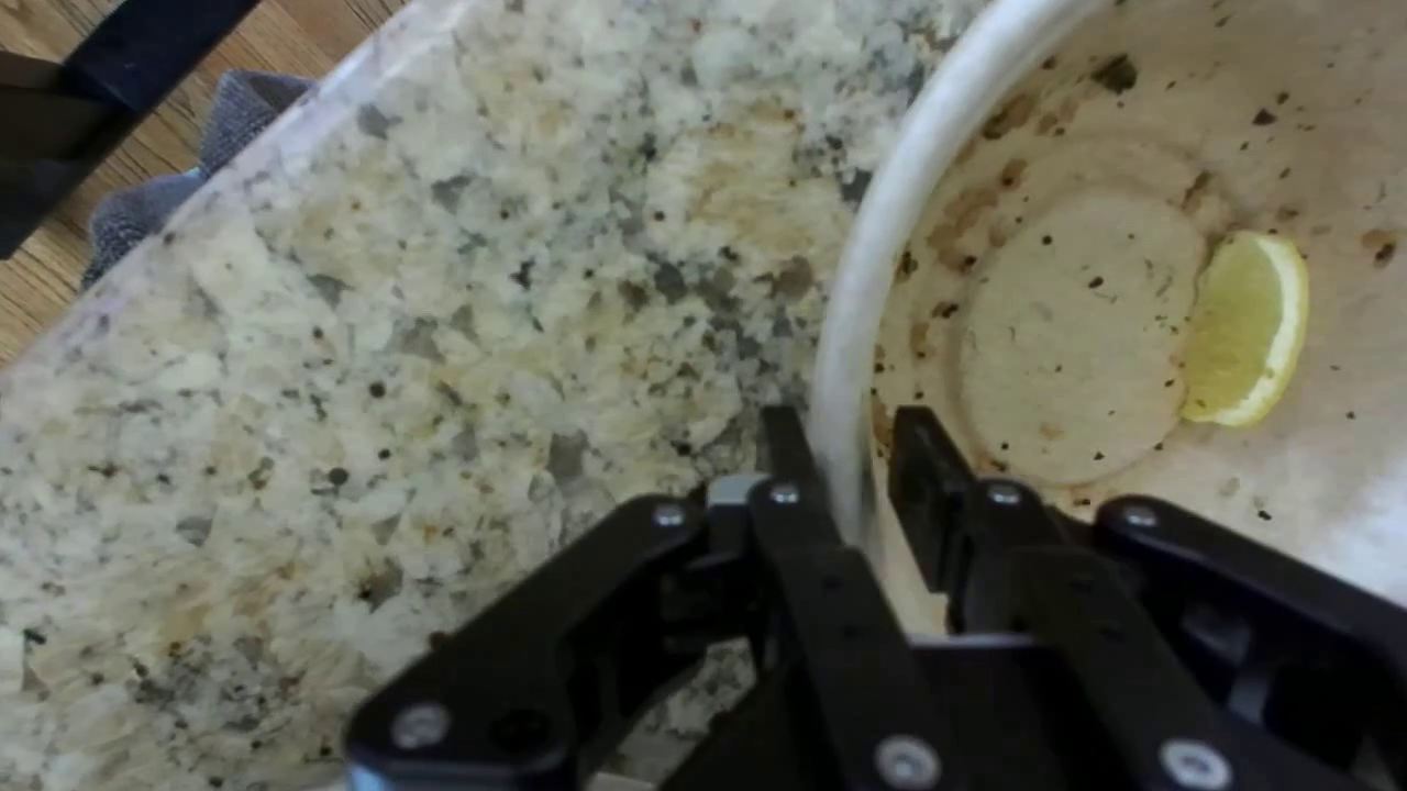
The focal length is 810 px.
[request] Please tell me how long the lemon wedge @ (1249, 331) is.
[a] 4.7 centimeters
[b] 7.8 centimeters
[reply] [a] 4.7 centimeters
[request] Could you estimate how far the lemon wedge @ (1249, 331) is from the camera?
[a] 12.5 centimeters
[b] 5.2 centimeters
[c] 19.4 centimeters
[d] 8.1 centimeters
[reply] [c] 19.4 centimeters
